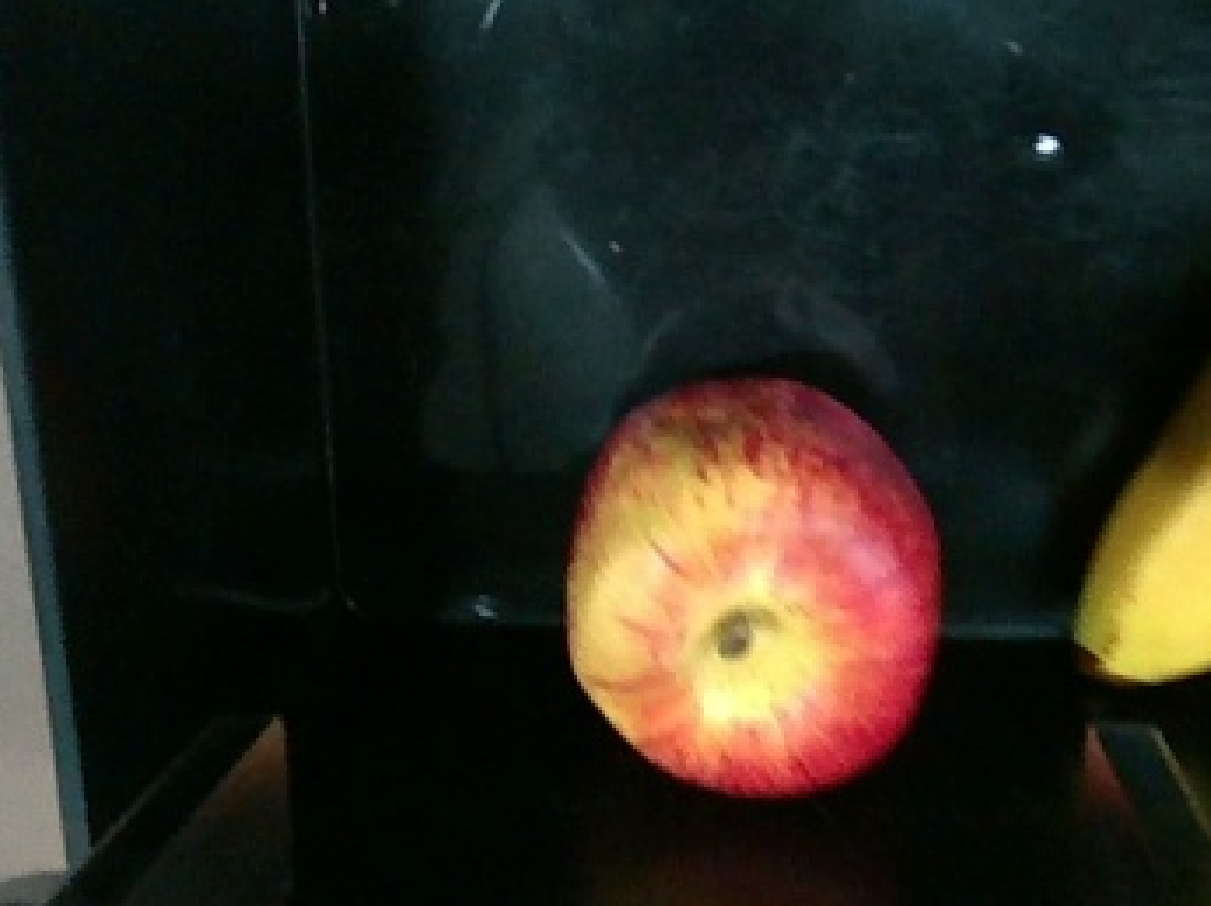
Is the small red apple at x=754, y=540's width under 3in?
Yes
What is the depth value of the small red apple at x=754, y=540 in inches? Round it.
Its depth is about 9in.
